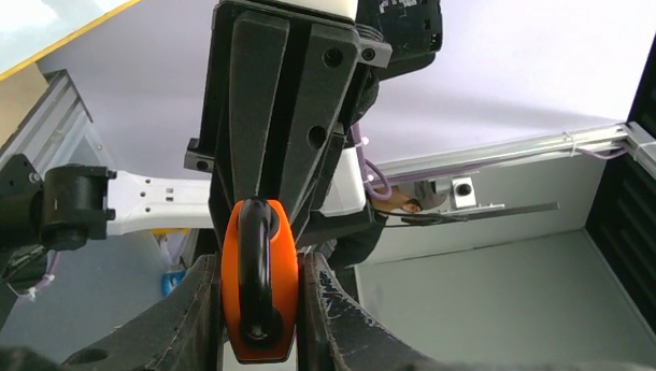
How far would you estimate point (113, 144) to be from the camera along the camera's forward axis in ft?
2.62

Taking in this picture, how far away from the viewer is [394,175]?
0.87 meters

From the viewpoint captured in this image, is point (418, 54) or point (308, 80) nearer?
point (308, 80)

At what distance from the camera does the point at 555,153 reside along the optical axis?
2.876 ft

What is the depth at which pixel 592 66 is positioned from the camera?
2.556 ft

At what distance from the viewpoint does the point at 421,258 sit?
3.64 meters

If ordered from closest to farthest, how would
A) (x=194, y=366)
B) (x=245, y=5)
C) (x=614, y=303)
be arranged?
(x=194, y=366)
(x=245, y=5)
(x=614, y=303)

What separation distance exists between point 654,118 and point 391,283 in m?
1.94

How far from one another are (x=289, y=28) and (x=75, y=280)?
2.022 feet

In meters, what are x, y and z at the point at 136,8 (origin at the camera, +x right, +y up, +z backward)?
(-0.280, 0.258, -0.648)

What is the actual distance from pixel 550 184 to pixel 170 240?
2.94 meters

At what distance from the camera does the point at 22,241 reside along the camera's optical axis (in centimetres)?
49.5

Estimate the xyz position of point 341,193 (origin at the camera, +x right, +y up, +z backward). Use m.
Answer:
(0.012, -0.008, -0.482)

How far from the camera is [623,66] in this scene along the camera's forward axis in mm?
784

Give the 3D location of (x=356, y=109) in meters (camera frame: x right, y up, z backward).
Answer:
(0.014, 0.040, -0.247)

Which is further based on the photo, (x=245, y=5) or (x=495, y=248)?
(x=495, y=248)

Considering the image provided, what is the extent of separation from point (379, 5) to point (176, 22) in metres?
0.49

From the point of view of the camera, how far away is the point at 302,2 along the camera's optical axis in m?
0.20

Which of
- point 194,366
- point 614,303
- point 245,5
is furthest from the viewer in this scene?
point 614,303

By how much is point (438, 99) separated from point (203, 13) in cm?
40.5

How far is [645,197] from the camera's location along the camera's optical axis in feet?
9.70

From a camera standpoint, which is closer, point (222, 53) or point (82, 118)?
point (222, 53)

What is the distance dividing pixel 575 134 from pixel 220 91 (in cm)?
82.0
